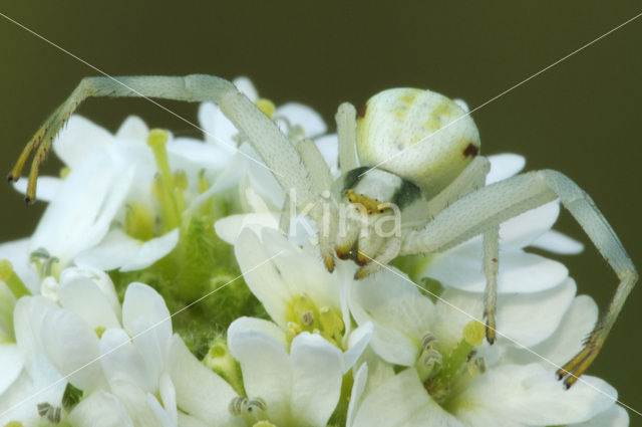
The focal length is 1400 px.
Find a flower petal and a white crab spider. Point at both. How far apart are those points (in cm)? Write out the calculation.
Flower petal: pixel (127, 251), depth: about 4.4 cm
White crab spider: pixel (385, 175), depth: about 4.5 cm
Gap in the image plane: about 0.8 cm
Depth gap = 4.5 - 4.4 = 0.1 cm
Distance = sqrt(gap in the image plane^2 + depth gap^2) = sqrt(0.8^2 + 0.1^2) = 0.8 cm
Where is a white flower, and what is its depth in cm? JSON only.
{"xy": [112, 194], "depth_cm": 4.5}
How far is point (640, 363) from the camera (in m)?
0.06
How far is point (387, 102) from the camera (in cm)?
4.7
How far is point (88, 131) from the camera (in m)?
0.05
